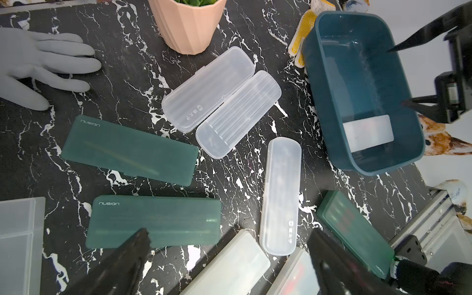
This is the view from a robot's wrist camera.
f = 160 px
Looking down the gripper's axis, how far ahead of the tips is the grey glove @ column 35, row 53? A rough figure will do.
9 in.
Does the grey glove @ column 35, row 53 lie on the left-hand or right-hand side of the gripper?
Left.
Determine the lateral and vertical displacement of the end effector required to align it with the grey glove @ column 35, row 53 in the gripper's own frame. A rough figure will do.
12 in to the left, 4 in up.
